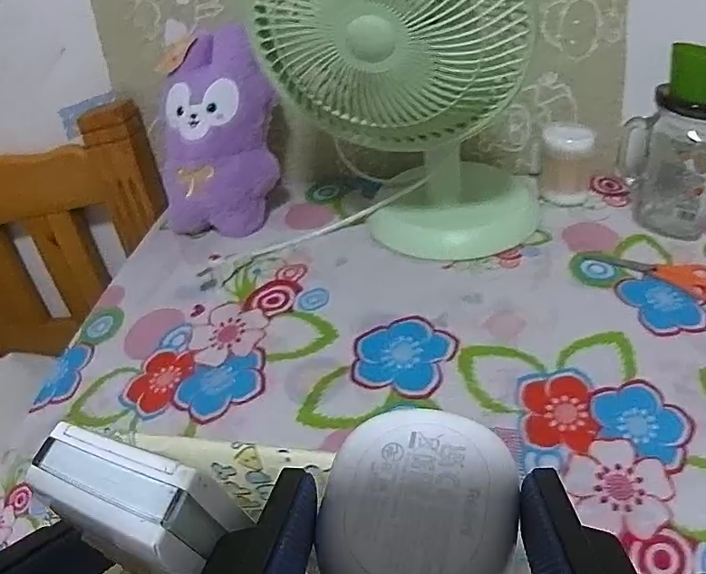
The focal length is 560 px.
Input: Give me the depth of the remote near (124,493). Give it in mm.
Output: The depth is 93 mm.
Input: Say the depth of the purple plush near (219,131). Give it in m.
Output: I'd say 0.539 m.
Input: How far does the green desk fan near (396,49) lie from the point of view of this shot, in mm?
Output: Looks like 352 mm.
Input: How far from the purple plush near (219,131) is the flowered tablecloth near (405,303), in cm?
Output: Looks like 26.1 cm.
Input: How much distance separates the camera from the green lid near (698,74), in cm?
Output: I'd estimate 39.2 cm.
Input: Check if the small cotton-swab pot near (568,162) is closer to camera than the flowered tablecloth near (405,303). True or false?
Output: False.
